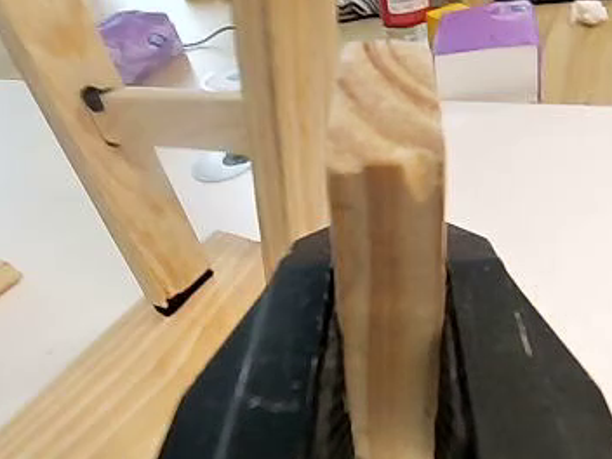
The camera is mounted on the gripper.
Question: What's the depth to the short wooden bar at (385, 305)?
1) 2.6 inches 2) 1.8 inches
Answer: 1)

Question: How far into the scene is the surface at (305, 310), counting from the camera?
1) 2.7 inches 2) 1.2 inches 3) 0.3 inches 4) 0.6 inches
Answer: 1)

Question: Need depth of the surface at (345, 425) from the camera.
1) 1.6 inches 2) 0.8 inches 3) 0.4 inches 4) 2.9 inches
Answer: 4)

Question: Pick the farther one: the surface at (574, 28) or the surface at (145, 254).
1) the surface at (574, 28) 2) the surface at (145, 254)
Answer: 1)

